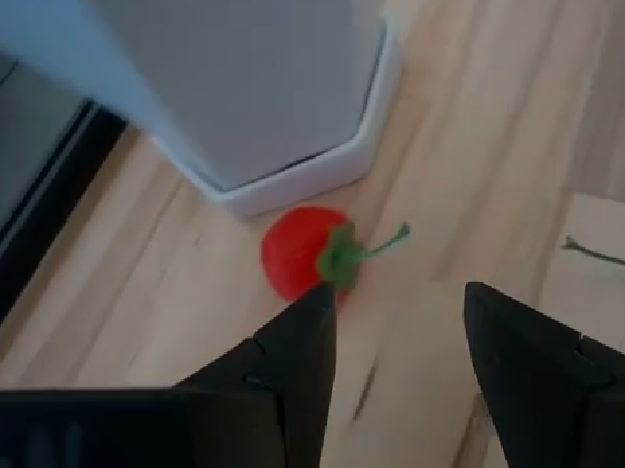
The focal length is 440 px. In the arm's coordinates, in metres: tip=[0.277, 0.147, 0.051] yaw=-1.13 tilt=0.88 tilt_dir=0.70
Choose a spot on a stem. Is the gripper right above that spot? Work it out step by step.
Stem: at (571, 245)
Where the gripper would land: (440, 356)
Offset right in the image ≈ 0.053 m
Offset up in the image ≈ 0.037 m
Image right, in the arm's axes = (cos(yaw), sin(yaw)) = (cos(-1.13), sin(-1.13)) = (0.427, -0.904)
Image up, in the arm's axes = (-sin(yaw), cos(yaw)) = (0.904, 0.427)
Move = offset right · image right + offset up · image up = 0.053 · (0.427, -0.904) + 0.037 · (0.904, 0.427) = (0.056, -0.032) m
New position = tip + move = (0.277, 0.147) + (0.056, -0.032) = (0.333, 0.115) m
Distance to move = √(0.056² + (-0.032)²) = 0.064 m
Lined up (within 0.02 m)? 0.064 ≥ 0.02, so no
